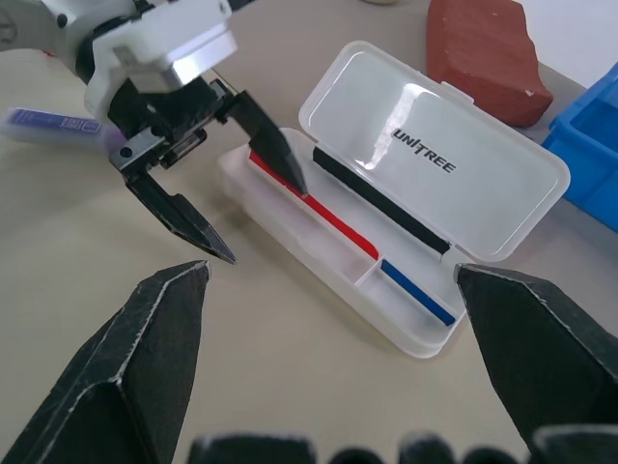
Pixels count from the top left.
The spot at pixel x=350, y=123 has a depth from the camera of 30.1 centimeters.
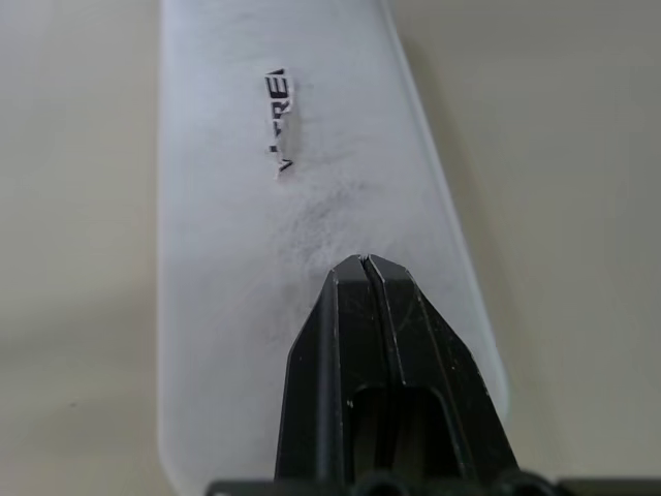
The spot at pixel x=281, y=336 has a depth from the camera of 9.7 centimeters.
